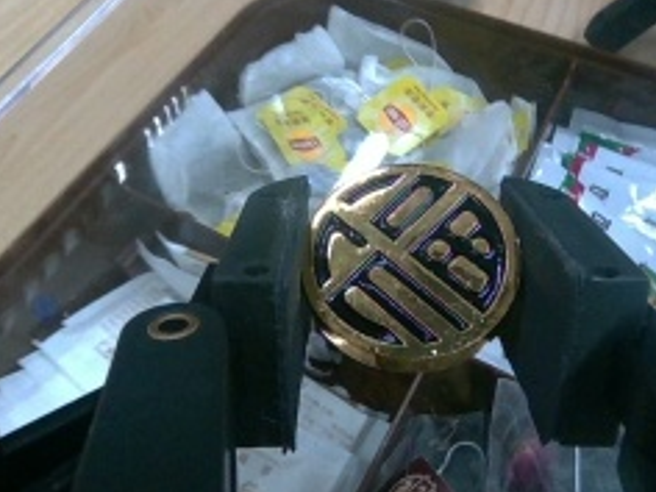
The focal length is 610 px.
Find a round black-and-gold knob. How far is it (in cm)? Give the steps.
Location: (412, 262)
Opposite edges: (309, 268), (518, 268)
Span in pixels = 518 - 309 = 209 px
Actual span ≈ 3.2 cm
Depth = focal length · actual span / span in pixels = 610 · 3.2 / 209 = 9.3 cm
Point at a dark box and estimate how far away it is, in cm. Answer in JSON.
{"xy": [568, 45], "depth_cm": 22.7}
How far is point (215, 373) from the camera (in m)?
0.064
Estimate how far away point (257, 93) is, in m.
0.242
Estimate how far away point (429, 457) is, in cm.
16.7
